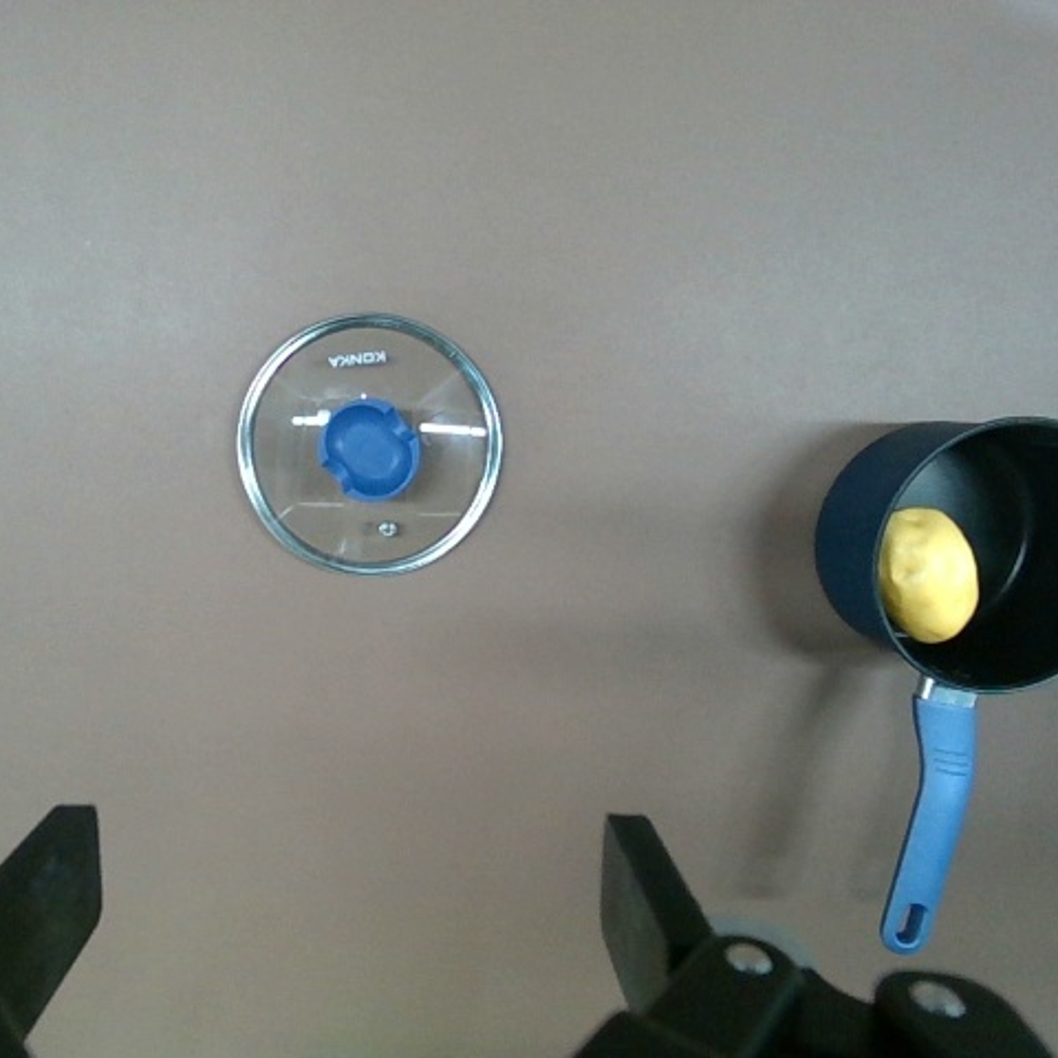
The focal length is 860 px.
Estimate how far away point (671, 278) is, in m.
0.560
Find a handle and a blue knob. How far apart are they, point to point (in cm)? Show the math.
Handle: at (944, 717), depth: about 53.4 cm
Blue knob: at (366, 452), depth: about 51.1 cm
Gap across the image: about 39.8 cm
Depth gap = 53.4 - 51.1 = 2.3 cm
Straight-line distance = sqrt(gap across the image^2 + depth gap^2) = sqrt(39.8^2 + 2.3^2) = 39.9 cm
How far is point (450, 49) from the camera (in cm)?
53.2
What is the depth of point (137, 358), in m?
0.556
